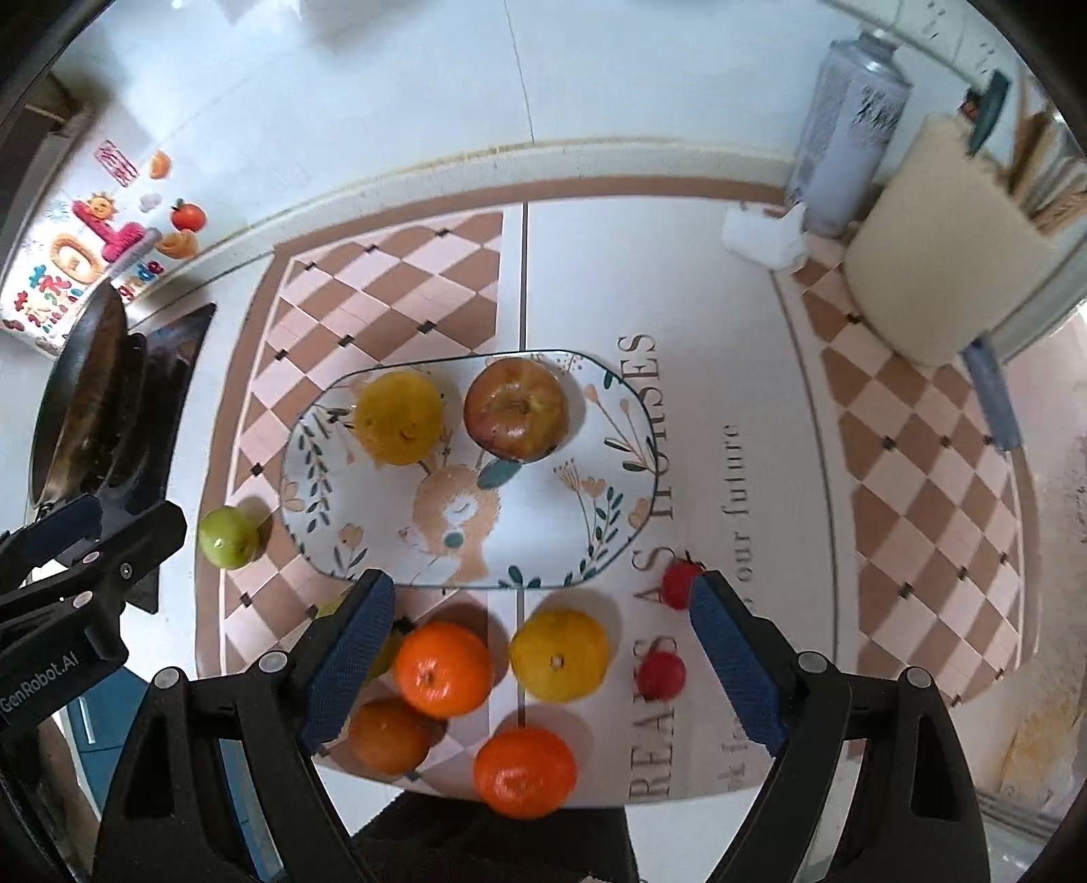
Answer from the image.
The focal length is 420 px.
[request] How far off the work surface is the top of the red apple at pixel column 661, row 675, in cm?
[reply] 2.3
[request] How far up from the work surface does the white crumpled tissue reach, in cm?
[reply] 4.1
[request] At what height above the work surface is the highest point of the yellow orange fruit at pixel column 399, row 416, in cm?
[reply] 6.7
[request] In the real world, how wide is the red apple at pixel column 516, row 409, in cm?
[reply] 6.3
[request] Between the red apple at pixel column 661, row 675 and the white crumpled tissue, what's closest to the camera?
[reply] red apple
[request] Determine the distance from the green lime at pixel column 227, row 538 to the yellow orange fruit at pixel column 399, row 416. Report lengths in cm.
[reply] 18.7
